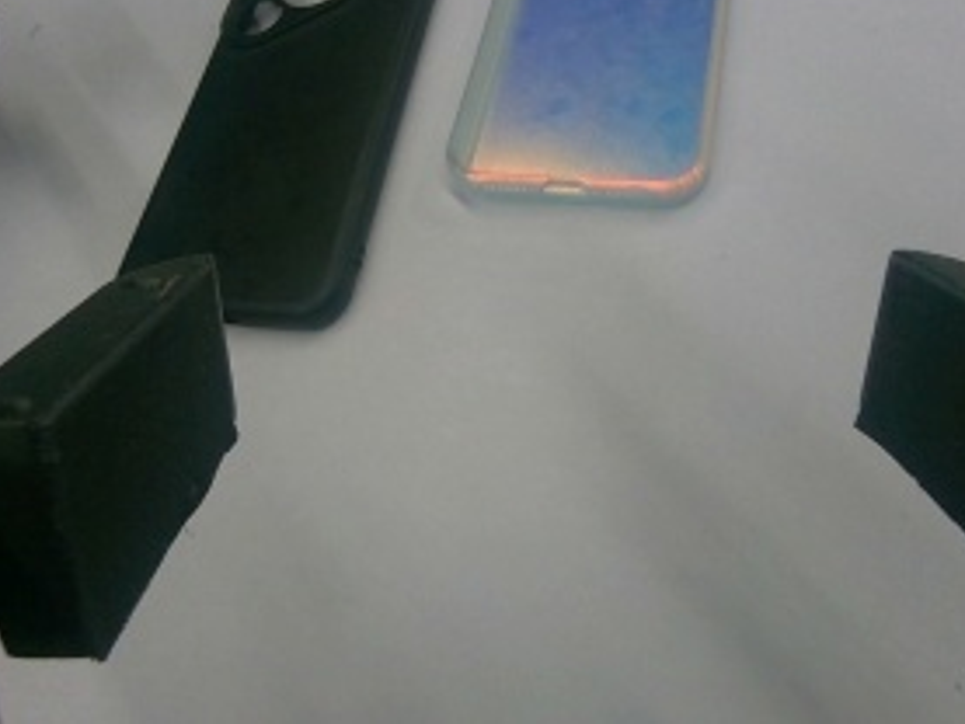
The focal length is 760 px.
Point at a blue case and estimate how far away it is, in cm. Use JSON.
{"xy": [618, 36], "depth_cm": 23.6}
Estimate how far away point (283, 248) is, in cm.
21.6
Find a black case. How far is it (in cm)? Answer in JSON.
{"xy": [287, 113], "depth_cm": 24.2}
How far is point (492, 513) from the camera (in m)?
0.177
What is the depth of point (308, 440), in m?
0.198
